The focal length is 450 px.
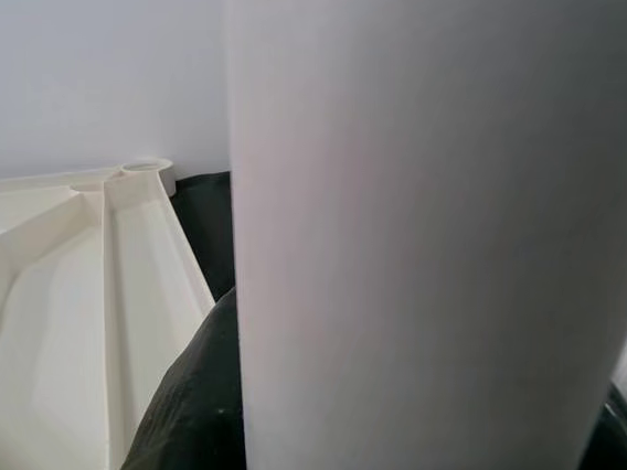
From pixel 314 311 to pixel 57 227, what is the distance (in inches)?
13.87

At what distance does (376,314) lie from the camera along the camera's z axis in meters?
0.051

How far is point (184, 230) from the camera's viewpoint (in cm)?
35.9

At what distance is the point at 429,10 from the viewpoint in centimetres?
4.1

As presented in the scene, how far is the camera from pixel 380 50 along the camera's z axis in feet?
0.141

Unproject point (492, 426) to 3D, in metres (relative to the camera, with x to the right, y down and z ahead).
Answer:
(0.023, 0.024, 0.056)

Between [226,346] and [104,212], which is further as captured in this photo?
[104,212]

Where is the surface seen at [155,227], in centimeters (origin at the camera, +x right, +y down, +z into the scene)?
(-12.3, -0.6, 34.9)

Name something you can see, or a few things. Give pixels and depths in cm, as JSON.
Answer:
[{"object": "plastic tabletop", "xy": [50, 308], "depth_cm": 28.6}, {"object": "thick white plastic tube", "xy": [445, 243], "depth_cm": 4.7}]

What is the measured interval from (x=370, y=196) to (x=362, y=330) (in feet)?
0.052

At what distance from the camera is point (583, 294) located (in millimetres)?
50

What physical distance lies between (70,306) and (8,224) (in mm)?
102

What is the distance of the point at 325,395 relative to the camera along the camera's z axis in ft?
0.184

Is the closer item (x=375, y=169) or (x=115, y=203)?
(x=375, y=169)

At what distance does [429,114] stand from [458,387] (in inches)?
1.29

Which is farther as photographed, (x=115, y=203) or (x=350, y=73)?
(x=115, y=203)

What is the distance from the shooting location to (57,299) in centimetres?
29.5

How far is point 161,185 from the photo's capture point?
15.91 inches
